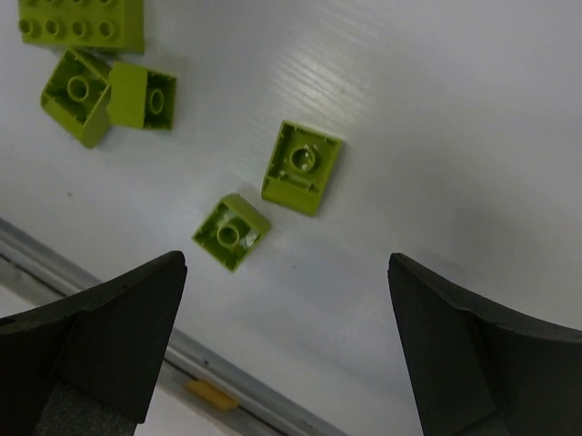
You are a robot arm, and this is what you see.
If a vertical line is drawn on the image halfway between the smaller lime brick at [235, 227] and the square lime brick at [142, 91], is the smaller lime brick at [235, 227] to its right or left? right
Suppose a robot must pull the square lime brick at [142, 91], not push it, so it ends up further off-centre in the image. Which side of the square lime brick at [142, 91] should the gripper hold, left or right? left
